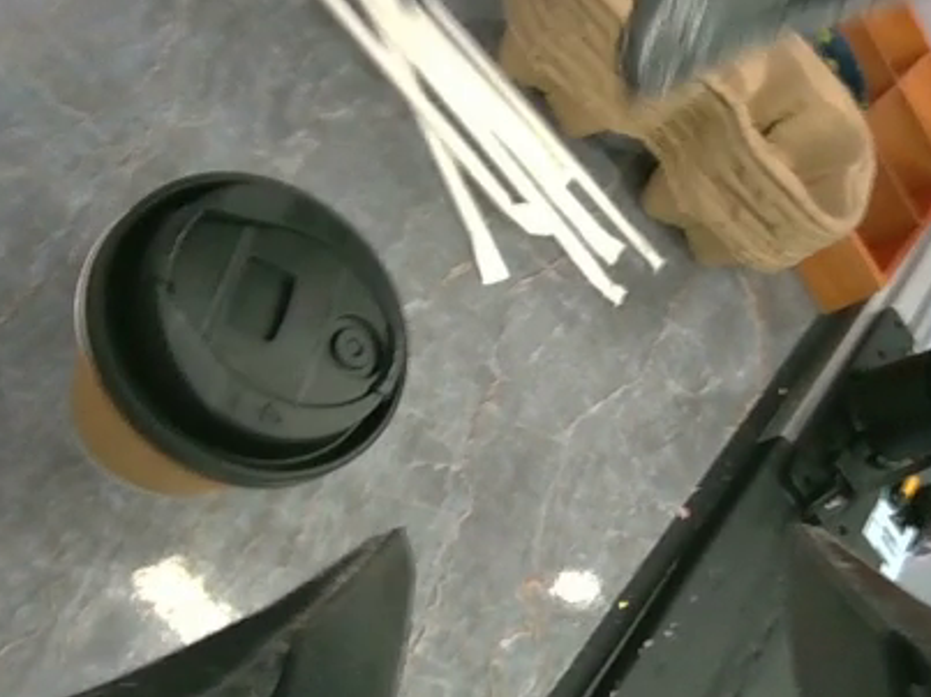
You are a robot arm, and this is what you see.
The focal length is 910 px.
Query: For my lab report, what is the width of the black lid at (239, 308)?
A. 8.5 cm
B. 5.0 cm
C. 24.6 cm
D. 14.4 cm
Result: A. 8.5 cm
